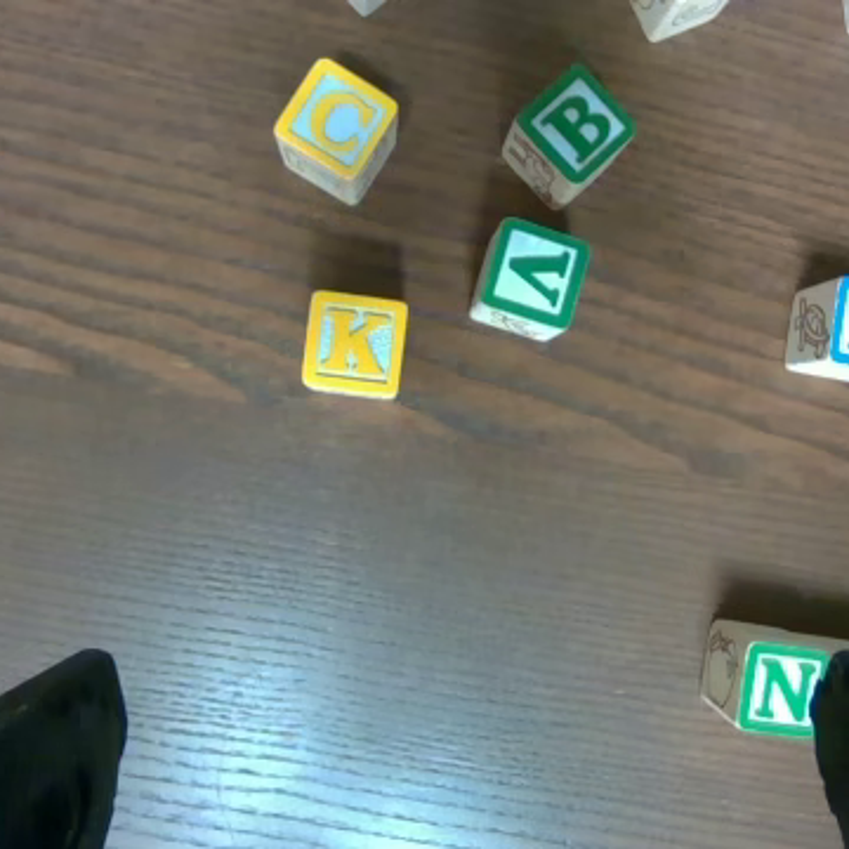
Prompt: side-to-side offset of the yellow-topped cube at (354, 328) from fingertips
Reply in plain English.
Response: My estimate is 3 cm to the left.

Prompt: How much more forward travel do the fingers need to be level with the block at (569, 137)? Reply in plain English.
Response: Still 19 cm.

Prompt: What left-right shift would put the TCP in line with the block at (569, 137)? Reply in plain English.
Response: Best guess: 4 cm to the right.

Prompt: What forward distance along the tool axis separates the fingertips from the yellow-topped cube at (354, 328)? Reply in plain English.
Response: 16 cm in the pointing direction.

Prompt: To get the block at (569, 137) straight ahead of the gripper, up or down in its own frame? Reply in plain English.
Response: Move up.

